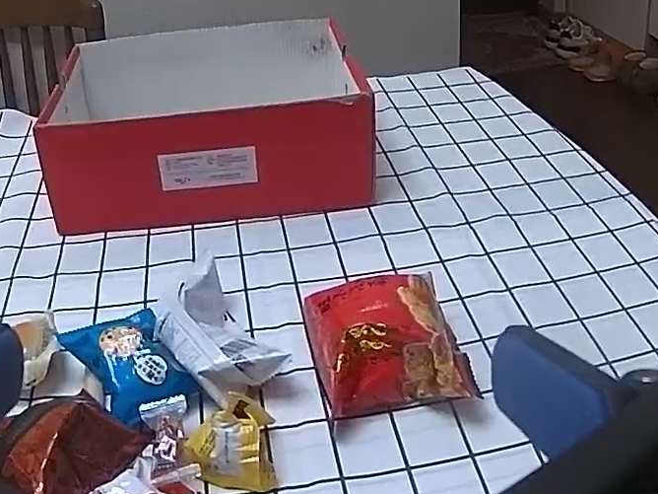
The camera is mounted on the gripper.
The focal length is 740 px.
Question: width check, the red cardboard box located at <230, 121> vs 20 centimetres: is it wider
A. Yes
B. No
Answer: A

Question: Let me know whether the glossy red crisp bag located at <383, 348> exceeds 20 centimetres in width.
A. Yes
B. No
Answer: B

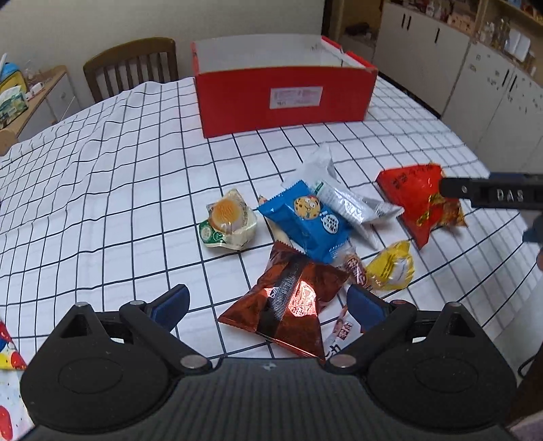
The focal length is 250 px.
Question: width check, the blue pack located at <308, 221> vs 8 centimetres: is it wider
A. Yes
B. No
Answer: B

